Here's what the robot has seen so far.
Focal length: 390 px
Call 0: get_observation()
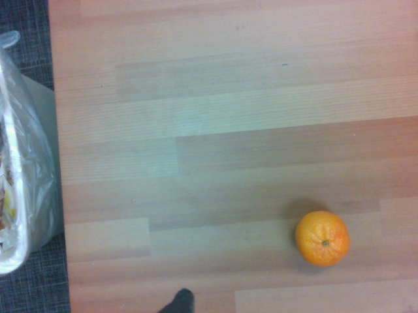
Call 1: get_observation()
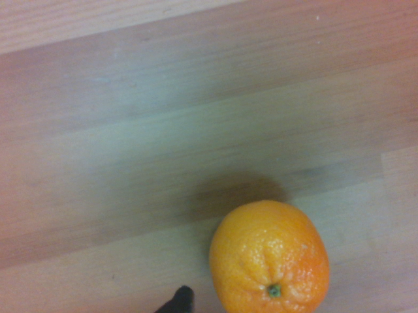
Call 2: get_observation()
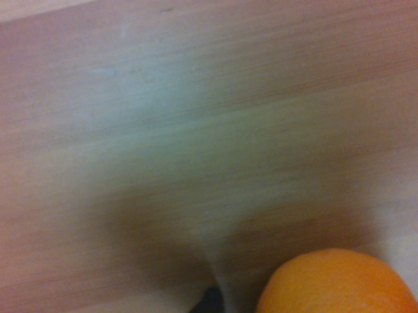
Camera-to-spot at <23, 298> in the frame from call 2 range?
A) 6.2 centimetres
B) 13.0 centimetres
B
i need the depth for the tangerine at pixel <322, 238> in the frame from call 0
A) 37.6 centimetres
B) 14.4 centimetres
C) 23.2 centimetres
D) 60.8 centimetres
A
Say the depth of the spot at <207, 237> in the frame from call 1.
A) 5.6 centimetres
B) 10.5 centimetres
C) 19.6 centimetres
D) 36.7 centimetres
C
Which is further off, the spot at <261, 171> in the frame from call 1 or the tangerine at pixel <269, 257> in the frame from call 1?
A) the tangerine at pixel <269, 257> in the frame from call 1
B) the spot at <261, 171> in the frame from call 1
B
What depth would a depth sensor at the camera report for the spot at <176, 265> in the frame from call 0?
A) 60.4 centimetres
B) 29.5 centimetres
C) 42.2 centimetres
C
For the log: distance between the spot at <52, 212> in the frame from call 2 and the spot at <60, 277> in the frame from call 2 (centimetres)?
2.2 centimetres
